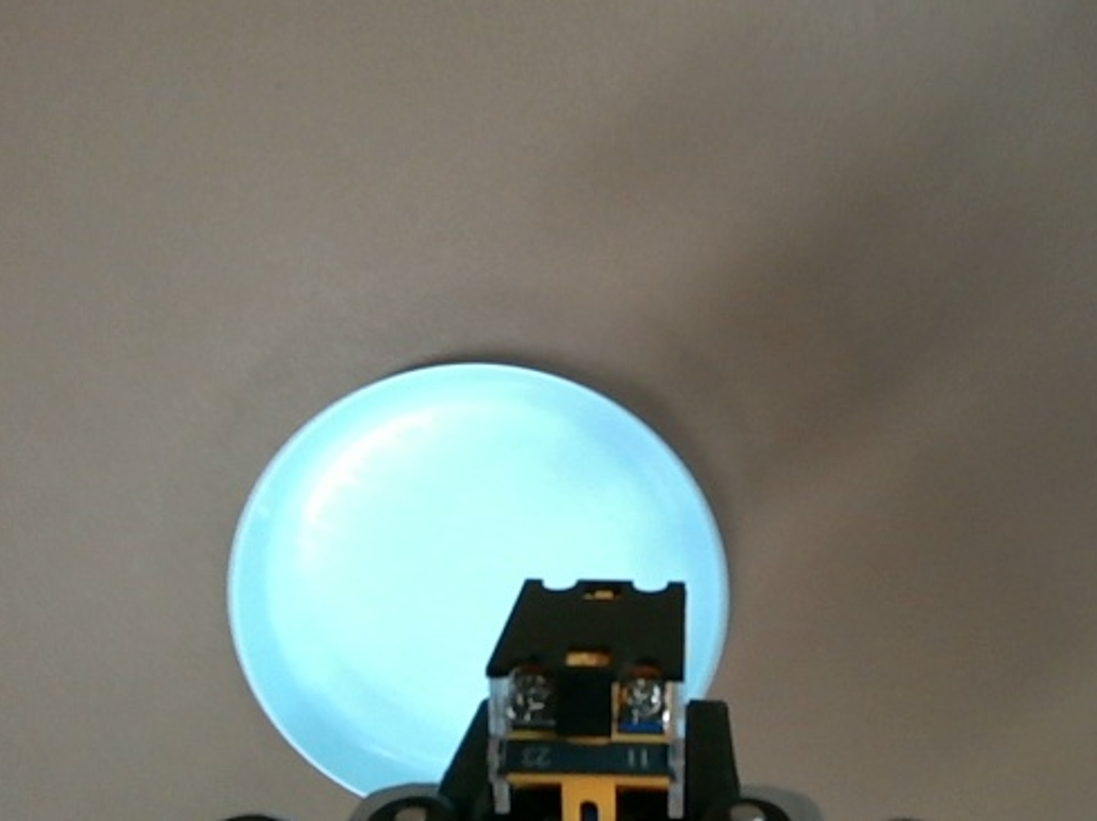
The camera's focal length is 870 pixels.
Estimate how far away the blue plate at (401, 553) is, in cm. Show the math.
Physical size: about 18.2 cm
Opposite edges: (230, 637), (697, 487)
Apparent size = sqrt((697 - 230)^2 + (637 - 487)^2) = 490 px
Distance from the camera = focal length * physical size / apparent size = 870 * 18.2 / 490 = 32.3 cm
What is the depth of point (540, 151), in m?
0.312
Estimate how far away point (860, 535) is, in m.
0.355
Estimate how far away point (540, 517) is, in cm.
33.5
